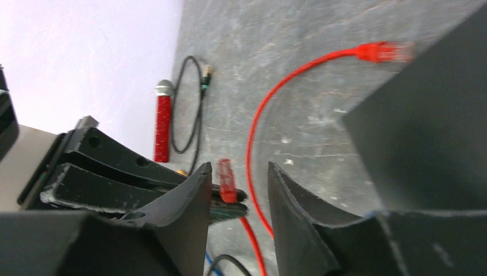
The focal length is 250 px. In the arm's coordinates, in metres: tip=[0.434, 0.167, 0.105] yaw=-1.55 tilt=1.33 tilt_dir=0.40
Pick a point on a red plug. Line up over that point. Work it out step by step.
Red plug: at (376, 52)
Where the gripper would land: (344, 175)
Gap right in the picture ≈ 0.048 m
Gap up in the picture ≈ 0.082 m
Picture right, in the arm's axes = (cos(yaw), sin(yaw)) = (cos(-1.55), sin(-1.55)) = (0.021, -1.000)
Picture up, in the arm's axes = (-sin(yaw), cos(yaw)) = (1.000, 0.021)
Move = gap right × picture right + gap up × picture up = 0.048 × (0.021, -1.000) + 0.082 × (1.000, 0.021) = (0.083, -0.046) m
Target = tip + move = (0.434, 0.167) + (0.083, -0.046) = (0.517, 0.121) m
Distance to move = √(0.083² + (-0.046)²) = 0.095 m
Lined up already (within 0.02 m)? 0.095 ≥ 0.02, so no
